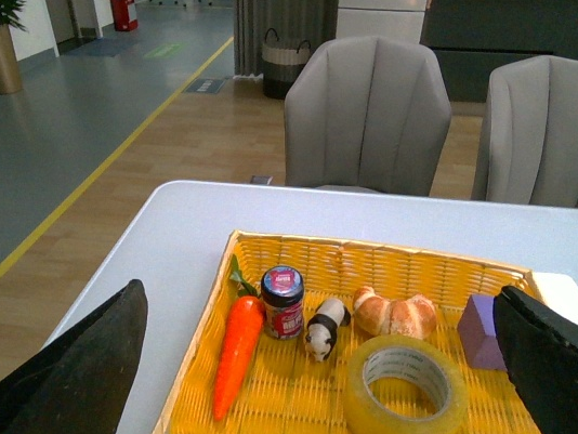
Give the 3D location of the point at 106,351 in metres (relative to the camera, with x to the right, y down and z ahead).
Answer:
(-0.034, 0.025, 0.080)

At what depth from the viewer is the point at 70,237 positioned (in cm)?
184.5

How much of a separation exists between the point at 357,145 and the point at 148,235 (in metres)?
0.688

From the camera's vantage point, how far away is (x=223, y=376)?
440mm

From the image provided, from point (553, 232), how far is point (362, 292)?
420 mm

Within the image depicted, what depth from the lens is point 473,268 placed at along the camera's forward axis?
55.4 centimetres

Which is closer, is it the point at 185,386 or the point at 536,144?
the point at 185,386

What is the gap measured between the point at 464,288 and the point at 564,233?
0.303 meters

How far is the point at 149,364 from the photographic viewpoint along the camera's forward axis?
1.610 feet

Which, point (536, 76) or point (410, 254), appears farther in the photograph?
point (536, 76)

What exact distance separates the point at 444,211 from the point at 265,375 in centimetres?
47.2

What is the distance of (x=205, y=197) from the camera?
0.795m

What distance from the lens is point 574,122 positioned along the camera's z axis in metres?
1.022

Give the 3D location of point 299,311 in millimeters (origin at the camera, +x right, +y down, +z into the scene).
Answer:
(11, 105, 484)

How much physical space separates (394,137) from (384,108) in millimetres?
80

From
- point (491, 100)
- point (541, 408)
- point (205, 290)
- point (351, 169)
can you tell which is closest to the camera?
point (541, 408)

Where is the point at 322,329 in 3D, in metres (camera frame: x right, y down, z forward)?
(0.035, 0.121, 0.469)

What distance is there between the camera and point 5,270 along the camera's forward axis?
5.451 ft

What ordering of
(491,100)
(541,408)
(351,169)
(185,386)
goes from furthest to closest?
(351,169) → (491,100) → (185,386) → (541,408)

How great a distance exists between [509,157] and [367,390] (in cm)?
80.6

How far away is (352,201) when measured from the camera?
0.800 metres

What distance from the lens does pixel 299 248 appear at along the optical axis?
1.863 ft

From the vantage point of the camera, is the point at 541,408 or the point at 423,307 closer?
the point at 541,408
